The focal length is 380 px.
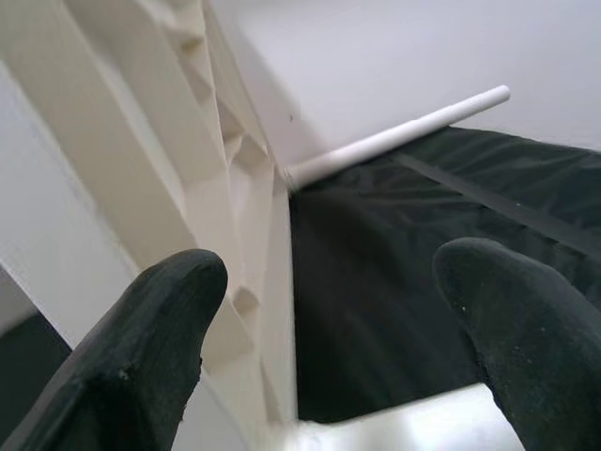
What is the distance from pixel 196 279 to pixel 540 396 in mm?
68

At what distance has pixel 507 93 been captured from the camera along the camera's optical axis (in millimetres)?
584

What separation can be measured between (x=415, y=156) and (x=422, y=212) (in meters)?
0.196

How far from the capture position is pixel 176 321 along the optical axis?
7.1cm

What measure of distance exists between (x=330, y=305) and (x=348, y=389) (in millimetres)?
87

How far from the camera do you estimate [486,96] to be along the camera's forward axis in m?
0.583

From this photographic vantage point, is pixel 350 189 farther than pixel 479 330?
Yes

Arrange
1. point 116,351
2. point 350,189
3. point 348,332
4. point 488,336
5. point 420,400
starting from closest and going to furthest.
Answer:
1. point 116,351
2. point 488,336
3. point 420,400
4. point 348,332
5. point 350,189

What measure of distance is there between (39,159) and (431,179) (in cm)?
41.6

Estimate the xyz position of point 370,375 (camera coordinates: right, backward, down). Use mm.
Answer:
(40, -209, 86)

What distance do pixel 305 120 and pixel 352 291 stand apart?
1.158 feet

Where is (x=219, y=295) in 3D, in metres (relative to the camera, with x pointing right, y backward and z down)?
(-0.020, -0.097, 0.019)

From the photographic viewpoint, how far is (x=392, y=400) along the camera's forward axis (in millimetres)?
187

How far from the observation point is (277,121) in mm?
576

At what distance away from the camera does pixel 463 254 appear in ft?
0.300

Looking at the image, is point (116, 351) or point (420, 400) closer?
point (116, 351)

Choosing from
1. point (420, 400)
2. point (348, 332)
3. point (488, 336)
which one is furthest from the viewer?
point (348, 332)

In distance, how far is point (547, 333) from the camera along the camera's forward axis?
0.063 metres

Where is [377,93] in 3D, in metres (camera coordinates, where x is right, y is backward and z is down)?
(0.118, -0.572, -0.190)

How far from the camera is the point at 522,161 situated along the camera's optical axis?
0.382 meters

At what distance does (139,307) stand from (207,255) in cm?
2.7

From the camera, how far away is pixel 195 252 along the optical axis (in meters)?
0.091

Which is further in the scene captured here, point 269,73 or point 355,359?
point 269,73
